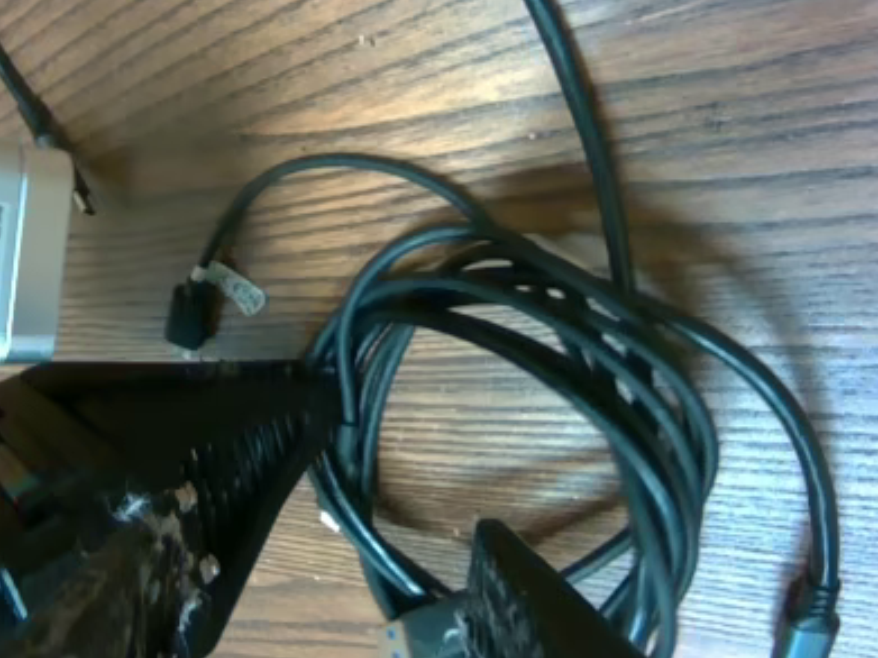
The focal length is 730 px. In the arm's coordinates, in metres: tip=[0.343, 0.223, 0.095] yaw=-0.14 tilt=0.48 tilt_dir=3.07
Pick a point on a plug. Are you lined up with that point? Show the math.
Plug: pixel (814, 623)
Spot straight below the gripper: (519, 282)
Error right in the image ~ 0.078 m
Error up in the image ~ -0.074 m
Image right, in the arm's axes = (cos(yaw), sin(yaw)) = (cos(-0.14), sin(-0.14)) = (0.990, -0.140)
Image up, in the arm's axes = (-sin(yaw), cos(yaw)) = (0.140, 0.990)
Move = error right * image right + error up * image up = 0.078 * (0.990, -0.140) + (-0.074) * (0.140, 0.990) = (0.067, -0.084) m
Goal = tip + move = (0.343, 0.223) + (0.067, -0.084) = (0.410, 0.139) m
Length of the move = sqrt(0.067**2 + (-0.084)**2) = 0.107 m
Lined up (within 0.02 m)? 0.107 >= 0.02, so no
